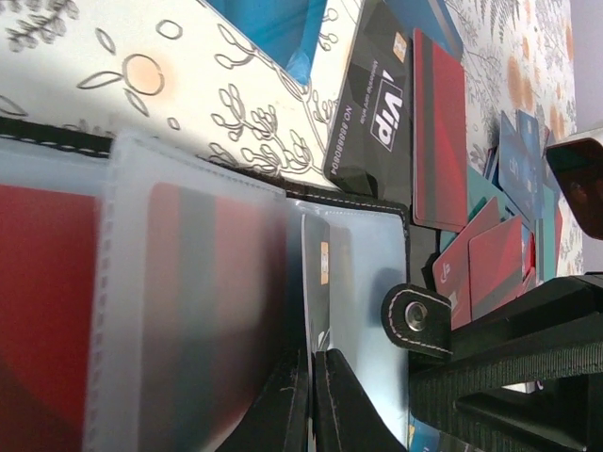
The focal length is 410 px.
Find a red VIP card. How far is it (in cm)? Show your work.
Position in the image: (440, 118)
Endpoints: (440, 47), (440, 228)
Apparent size = 228 − 47 = 181 px
Physical size ≈ 8.9 cm
Distance from the camera = focal length × physical size ÷ apparent size = 410 × 8.9 ÷ 181 = 20.2 cm
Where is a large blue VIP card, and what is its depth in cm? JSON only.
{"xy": [518, 179], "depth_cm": 29.0}
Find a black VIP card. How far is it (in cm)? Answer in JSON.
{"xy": [368, 157], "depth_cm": 15.3}
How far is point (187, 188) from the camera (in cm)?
9.0
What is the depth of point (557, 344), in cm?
12.6
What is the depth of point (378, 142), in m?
0.157
